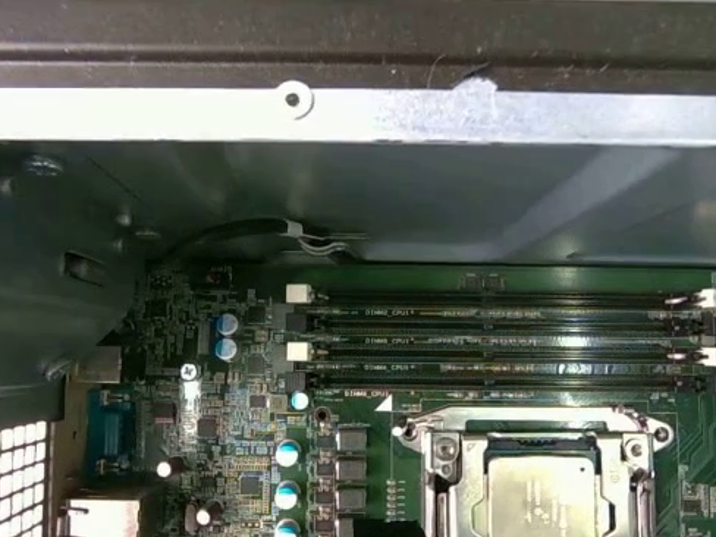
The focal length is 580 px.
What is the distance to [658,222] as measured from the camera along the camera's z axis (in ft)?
0.522

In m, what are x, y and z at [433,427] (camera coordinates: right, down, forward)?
(0.028, 0.058, 0.210)

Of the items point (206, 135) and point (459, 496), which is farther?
point (459, 496)

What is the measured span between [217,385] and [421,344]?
78mm

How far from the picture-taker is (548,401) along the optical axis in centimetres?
21.5

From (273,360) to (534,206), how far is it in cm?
11.2

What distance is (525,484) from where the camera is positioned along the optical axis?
20.4 centimetres

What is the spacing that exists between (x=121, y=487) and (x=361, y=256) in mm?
118

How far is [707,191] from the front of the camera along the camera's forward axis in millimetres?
130

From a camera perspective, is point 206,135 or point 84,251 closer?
point 206,135

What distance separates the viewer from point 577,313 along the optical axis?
8.64 inches

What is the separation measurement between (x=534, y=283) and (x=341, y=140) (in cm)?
16.4

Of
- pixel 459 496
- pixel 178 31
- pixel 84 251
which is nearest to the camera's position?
pixel 178 31

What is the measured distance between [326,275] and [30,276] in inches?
4.63

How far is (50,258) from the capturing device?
0.123m

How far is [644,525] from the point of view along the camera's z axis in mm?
204

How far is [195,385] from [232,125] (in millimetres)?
159

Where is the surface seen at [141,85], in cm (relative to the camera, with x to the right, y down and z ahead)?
(-2.7, -2.3, 7.3)

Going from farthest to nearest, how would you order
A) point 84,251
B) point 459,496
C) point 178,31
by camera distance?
1. point 459,496
2. point 84,251
3. point 178,31

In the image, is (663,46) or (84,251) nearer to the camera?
(663,46)

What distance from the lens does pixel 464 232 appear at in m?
0.188

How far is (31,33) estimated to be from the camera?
2.86 inches

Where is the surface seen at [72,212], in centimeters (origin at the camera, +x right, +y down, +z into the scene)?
(-6.4, -1.3, 12.8)
